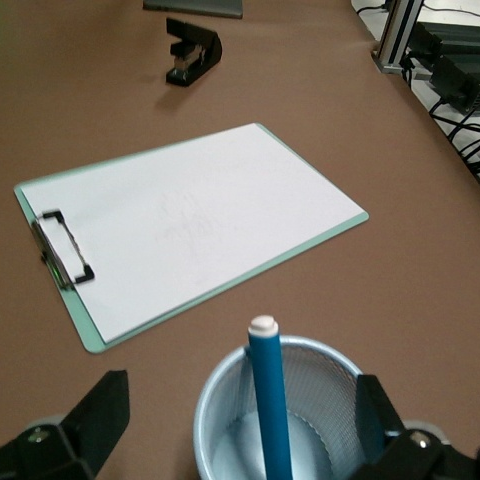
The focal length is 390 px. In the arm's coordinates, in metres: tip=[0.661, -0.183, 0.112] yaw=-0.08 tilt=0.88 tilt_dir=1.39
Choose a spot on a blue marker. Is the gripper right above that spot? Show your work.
Blue marker: pixel (270, 409)
Going straight down, the gripper lands at: (233, 455)
Offset right in the image ≈ 0.015 m
Offset up in the image ≈ 0.001 m
Image right, in the arm's axes = (cos(yaw), sin(yaw)) = (cos(-0.08), sin(-0.08)) = (0.997, -0.080)
Image up, in the arm's axes = (-sin(yaw), cos(yaw)) = (0.080, 0.997)
Move = offset right × image right + offset up × image up = 0.015 × (0.997, -0.080) + 0.001 × (0.080, 0.997) = (0.015, 0.000) m
Target = tip + move = (0.661, -0.183) + (0.015, 0.000) = (0.676, -0.183) m
Length of the move = √(0.015² + 0.000²) = 0.015 m
Lined up (within 0.02 m)? 0.015 < 0.02, so yes
